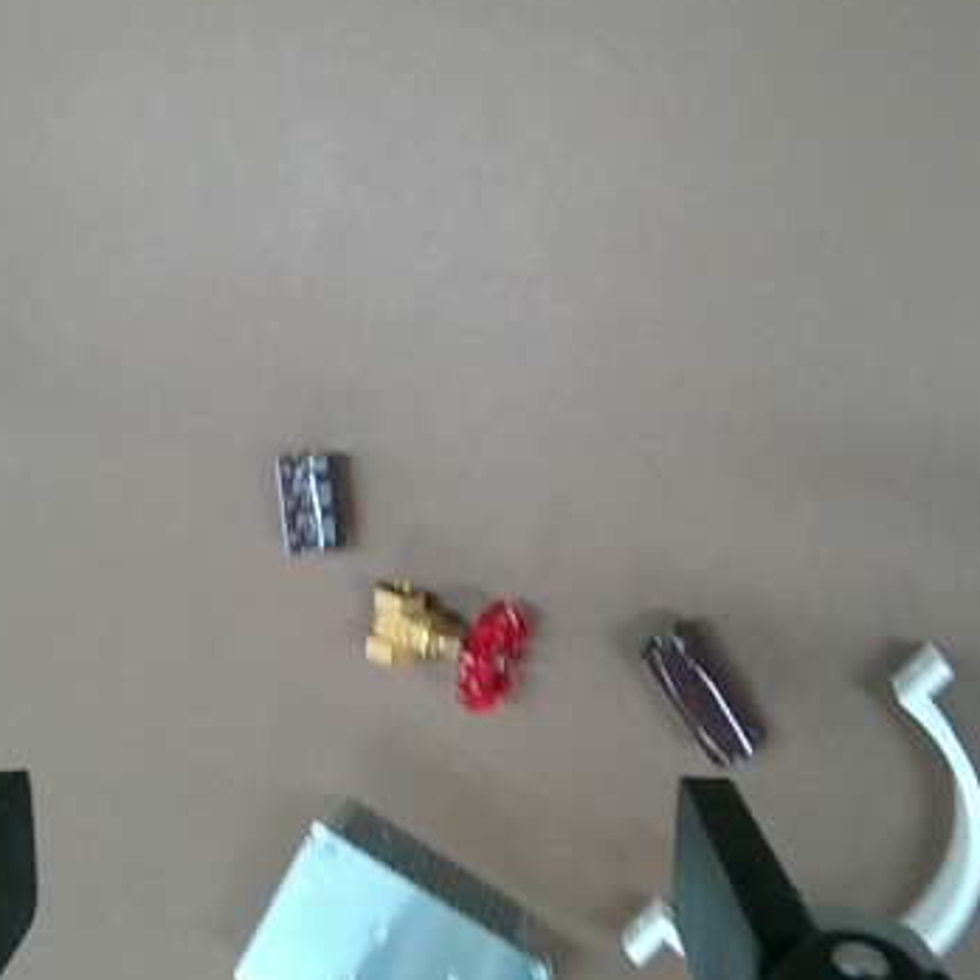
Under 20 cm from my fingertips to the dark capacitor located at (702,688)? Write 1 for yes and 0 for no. 0
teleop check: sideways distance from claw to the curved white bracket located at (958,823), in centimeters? right by 24.6
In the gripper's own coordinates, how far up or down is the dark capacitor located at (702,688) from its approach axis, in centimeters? down by 8.4
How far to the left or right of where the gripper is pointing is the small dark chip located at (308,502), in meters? left by 0.044
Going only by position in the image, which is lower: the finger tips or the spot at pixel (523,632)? the finger tips
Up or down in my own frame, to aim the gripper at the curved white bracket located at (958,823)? down
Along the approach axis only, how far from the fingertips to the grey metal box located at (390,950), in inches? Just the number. 13.0
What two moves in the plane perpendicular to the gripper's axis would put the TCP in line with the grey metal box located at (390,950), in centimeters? left by 0.6; down by 21.7
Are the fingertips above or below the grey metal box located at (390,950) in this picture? above
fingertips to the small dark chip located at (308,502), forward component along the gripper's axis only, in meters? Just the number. 0.351
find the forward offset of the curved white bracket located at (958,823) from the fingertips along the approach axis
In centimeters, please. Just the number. 30.2
